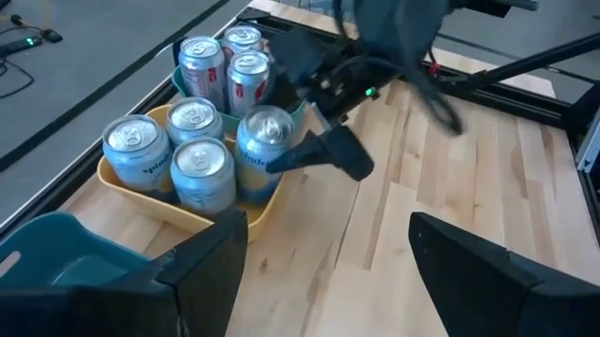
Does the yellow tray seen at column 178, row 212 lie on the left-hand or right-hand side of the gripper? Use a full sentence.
Aligning the TCP with the yellow tray seen at column 178, row 212 requires a shift to the left.

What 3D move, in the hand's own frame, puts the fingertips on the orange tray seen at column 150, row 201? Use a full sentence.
It's 0.172 m left, 0.084 m down and 0.193 m forward in the gripper's frame.

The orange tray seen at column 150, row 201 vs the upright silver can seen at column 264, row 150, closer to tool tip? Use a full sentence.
Of the orange tray seen at column 150, row 201 and the upright silver can seen at column 264, row 150, the fingers are closer to the upright silver can.

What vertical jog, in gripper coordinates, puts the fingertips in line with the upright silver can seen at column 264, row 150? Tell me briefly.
Move 0.035 m down.

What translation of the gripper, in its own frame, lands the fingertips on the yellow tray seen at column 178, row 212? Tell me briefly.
Shift 0.138 m left, 0.090 m down and 0.182 m forward.

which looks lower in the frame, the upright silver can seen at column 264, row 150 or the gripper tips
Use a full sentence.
In the frame, the gripper tips appear lower than the upright silver can seen at column 264, row 150.

